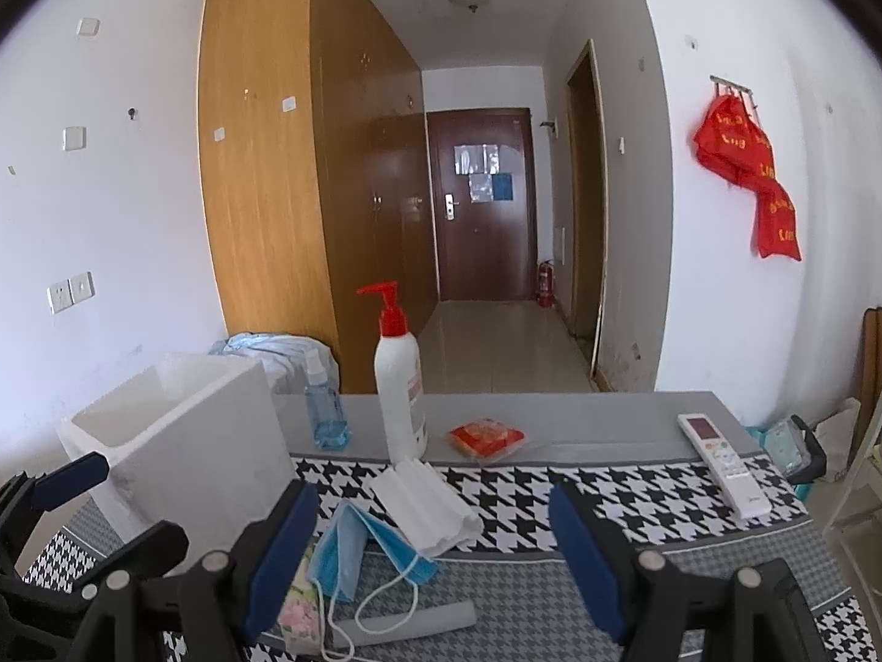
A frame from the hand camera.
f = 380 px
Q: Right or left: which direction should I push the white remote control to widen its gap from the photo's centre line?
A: right
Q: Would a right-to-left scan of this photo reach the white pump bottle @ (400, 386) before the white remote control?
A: no
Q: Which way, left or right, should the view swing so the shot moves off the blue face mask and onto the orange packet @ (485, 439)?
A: right
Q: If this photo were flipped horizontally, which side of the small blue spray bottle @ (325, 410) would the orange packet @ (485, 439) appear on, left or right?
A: left
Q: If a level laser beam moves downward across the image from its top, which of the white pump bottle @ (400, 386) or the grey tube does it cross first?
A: the white pump bottle
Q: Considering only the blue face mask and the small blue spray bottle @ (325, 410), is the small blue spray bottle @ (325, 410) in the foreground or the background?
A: the background
